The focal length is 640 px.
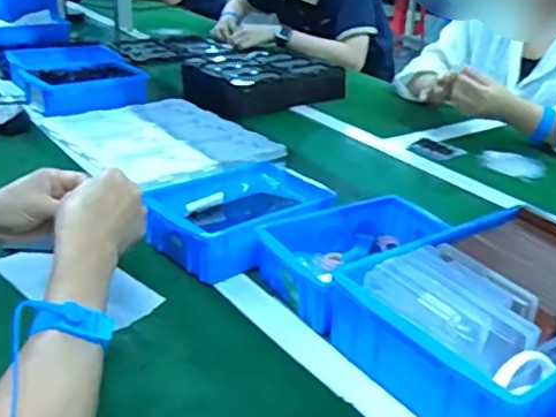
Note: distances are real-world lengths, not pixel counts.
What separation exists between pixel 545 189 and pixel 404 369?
0.61 metres

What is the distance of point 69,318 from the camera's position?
451mm

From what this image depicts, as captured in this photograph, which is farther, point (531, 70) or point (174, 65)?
point (174, 65)

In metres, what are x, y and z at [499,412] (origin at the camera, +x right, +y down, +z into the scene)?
(0.158, 0.146, 0.451)

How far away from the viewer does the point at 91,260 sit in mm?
525

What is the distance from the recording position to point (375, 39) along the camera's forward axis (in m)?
1.81

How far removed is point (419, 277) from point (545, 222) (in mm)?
204

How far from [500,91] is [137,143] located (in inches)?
24.43

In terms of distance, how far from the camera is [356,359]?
22.87 inches

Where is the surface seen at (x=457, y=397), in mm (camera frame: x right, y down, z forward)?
(136, 144, 479)

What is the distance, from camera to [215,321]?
0.64 metres

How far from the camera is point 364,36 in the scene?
5.818 ft

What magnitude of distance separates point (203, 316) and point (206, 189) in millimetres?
197

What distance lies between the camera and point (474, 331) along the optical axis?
52.1 cm

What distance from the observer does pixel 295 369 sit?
58.1 cm

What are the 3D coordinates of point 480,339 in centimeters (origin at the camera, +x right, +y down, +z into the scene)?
(16.6, 10.7, 51.8)

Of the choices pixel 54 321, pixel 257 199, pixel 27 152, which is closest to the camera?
pixel 54 321

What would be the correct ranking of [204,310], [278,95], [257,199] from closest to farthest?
[204,310]
[257,199]
[278,95]

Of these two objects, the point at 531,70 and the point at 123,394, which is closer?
the point at 123,394

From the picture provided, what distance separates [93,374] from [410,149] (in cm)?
78.0

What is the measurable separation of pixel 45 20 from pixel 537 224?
145.1 cm

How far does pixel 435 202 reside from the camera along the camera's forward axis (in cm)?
120.9

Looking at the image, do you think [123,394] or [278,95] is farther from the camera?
[278,95]
